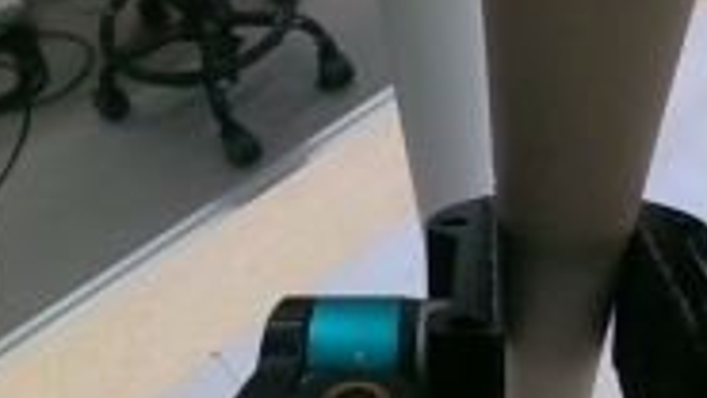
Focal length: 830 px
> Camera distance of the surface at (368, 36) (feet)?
5.1
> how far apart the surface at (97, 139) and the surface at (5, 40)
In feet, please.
1.0
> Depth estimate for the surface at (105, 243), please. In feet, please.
4.5
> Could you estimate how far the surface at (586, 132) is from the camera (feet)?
0.3
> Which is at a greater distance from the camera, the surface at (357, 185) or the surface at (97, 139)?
surface at (97, 139)
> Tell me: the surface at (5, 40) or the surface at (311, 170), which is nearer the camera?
surface at (311, 170)
